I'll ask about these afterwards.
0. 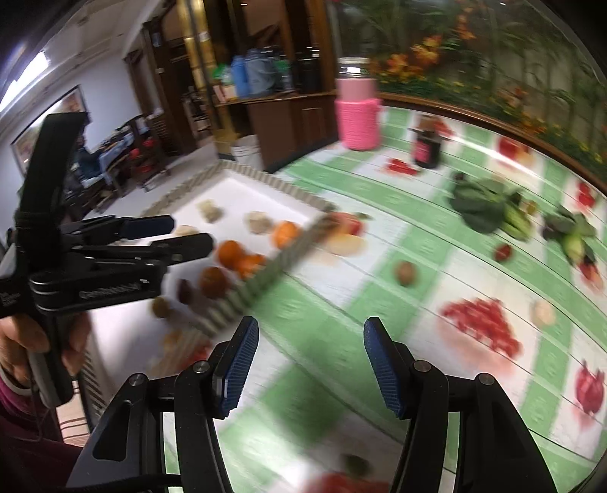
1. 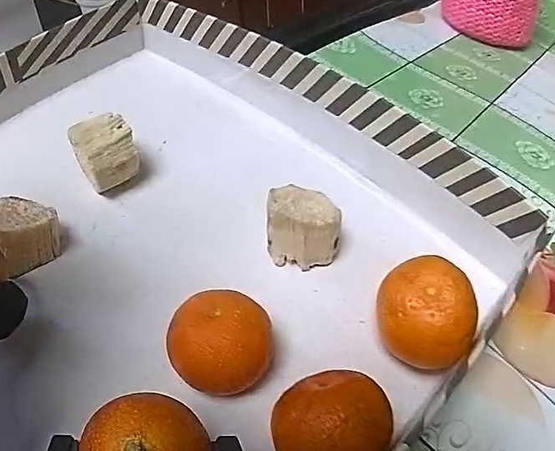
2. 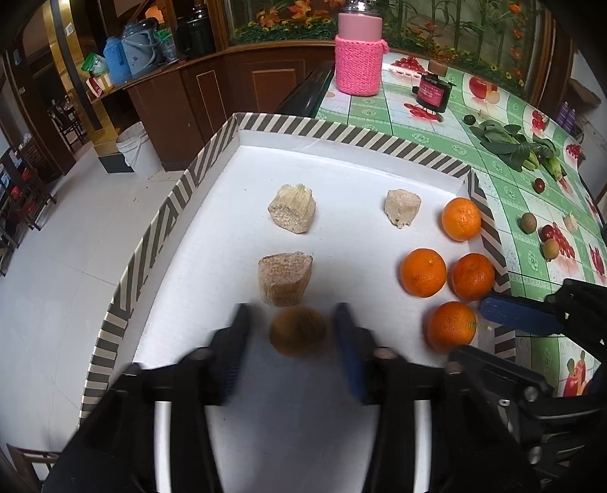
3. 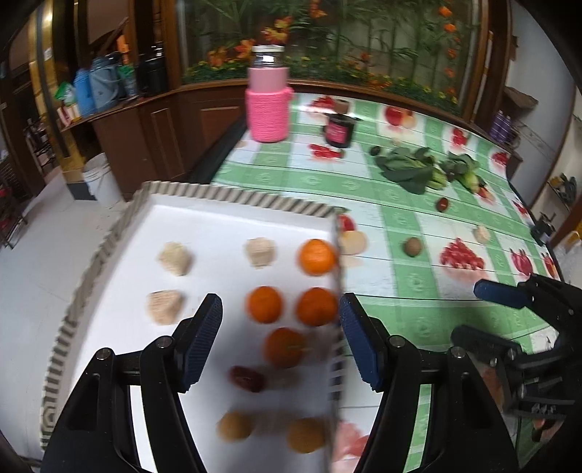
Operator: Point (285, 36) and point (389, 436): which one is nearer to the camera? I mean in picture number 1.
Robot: point (389, 436)
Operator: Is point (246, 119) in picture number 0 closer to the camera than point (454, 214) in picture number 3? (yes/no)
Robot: no
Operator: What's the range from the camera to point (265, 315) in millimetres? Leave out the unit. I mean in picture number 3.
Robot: 164
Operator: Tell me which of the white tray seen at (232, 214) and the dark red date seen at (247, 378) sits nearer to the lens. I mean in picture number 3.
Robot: dark red date
